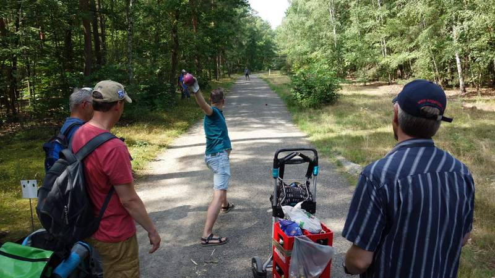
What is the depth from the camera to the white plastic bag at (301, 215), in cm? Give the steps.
Edges: (282, 206), (322, 230)
True span across the view ≈ 44.1 cm
Span in pixels = √((322 - 282)² + (230 - 206)²) = 47 px
Focal length ≈ 330 px
Depth = focal length · true span / span in pixels = 330 · 44.1 / 47 = 309.6 cm
